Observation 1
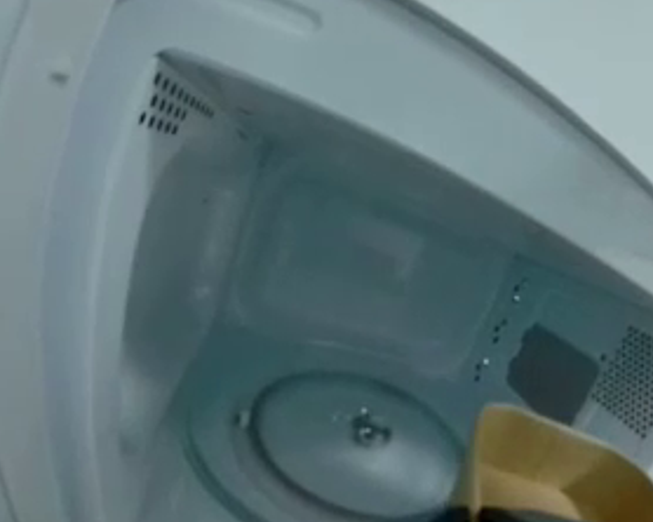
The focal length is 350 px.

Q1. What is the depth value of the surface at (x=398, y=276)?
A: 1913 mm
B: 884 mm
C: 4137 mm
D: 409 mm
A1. D

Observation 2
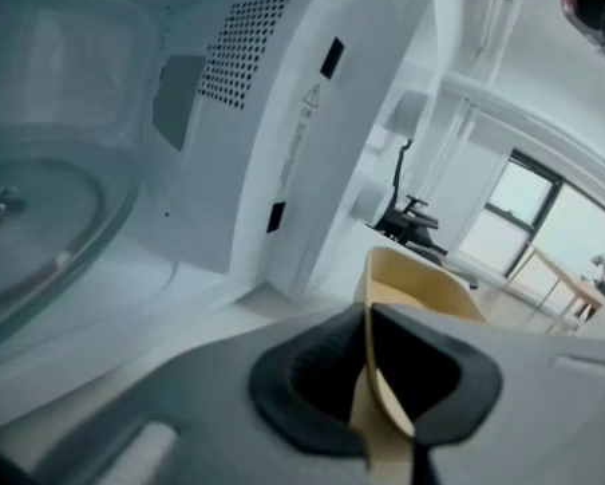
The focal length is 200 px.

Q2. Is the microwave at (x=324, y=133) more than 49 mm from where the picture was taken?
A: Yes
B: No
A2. A

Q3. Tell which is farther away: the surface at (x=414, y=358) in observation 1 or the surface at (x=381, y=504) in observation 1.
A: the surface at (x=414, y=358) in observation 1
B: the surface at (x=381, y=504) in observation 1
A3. A

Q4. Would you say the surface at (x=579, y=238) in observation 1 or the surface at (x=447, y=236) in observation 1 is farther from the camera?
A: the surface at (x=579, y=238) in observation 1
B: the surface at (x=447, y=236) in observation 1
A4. B

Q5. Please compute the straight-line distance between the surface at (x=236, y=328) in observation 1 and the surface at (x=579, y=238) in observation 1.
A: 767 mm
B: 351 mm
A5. B

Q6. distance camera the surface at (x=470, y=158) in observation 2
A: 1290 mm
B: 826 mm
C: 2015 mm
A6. C

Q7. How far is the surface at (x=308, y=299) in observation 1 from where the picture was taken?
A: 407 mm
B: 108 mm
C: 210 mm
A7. A

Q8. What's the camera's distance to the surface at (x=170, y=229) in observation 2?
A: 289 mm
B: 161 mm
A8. B

